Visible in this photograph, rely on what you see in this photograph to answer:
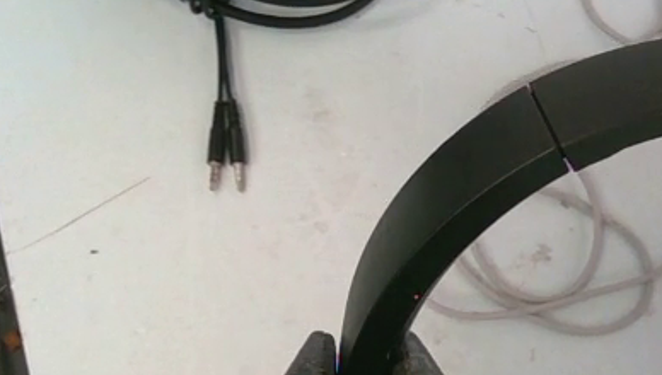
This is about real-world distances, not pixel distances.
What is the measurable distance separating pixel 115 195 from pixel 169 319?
0.07 meters

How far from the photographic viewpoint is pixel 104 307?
349 millimetres

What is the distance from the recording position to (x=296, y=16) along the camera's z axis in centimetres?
41.5

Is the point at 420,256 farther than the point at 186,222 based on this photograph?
No

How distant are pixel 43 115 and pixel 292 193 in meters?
0.13

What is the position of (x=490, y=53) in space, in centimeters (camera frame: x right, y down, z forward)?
(9.3, -7.7, 43.2)

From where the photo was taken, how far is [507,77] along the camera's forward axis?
0.43m

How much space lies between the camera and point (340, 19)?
0.42 metres

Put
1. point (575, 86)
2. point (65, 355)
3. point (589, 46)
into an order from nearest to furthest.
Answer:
point (575, 86)
point (65, 355)
point (589, 46)

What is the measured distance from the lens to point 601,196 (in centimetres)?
41.7

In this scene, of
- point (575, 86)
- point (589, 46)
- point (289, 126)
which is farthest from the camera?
point (589, 46)

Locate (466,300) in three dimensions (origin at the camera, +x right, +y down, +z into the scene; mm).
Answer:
(72, 60, 382)

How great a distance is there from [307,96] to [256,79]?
28 millimetres

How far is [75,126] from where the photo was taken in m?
0.37

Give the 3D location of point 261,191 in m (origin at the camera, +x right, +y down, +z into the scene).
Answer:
(-0.035, 0.003, 0.380)

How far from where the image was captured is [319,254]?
37.5cm

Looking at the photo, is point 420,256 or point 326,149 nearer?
point 420,256

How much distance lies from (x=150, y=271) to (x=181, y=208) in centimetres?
3.5

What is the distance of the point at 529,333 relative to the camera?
384 mm

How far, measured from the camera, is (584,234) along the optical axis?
40.8cm

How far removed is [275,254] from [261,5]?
0.453 ft

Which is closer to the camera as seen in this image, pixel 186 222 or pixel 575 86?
pixel 575 86

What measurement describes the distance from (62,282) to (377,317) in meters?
0.27
